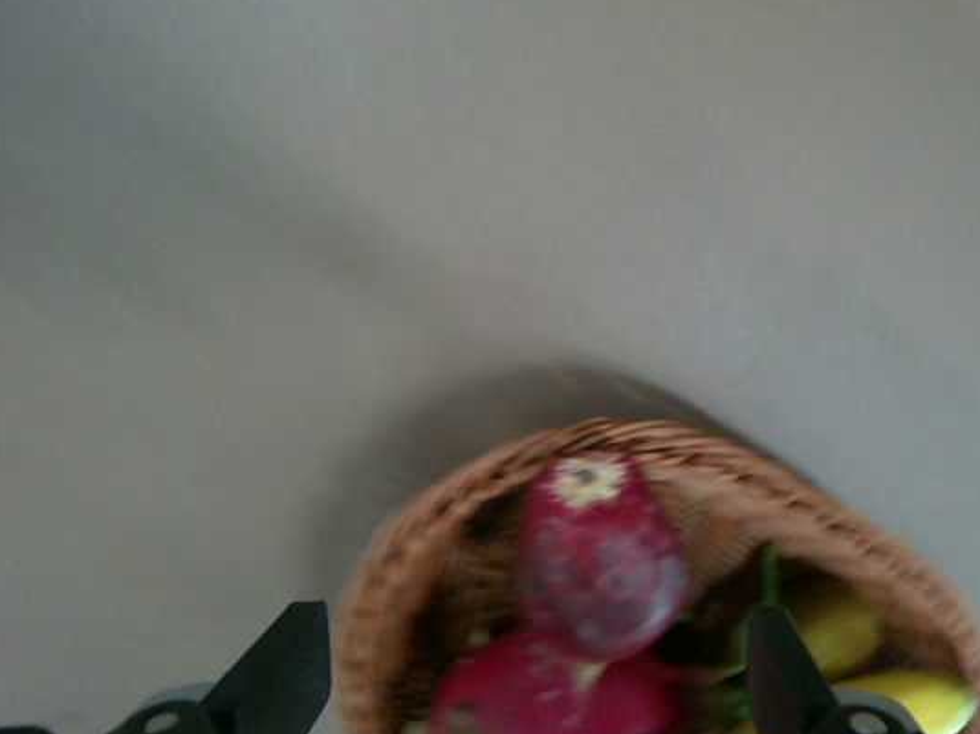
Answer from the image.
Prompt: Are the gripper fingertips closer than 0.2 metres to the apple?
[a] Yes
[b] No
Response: [a] Yes

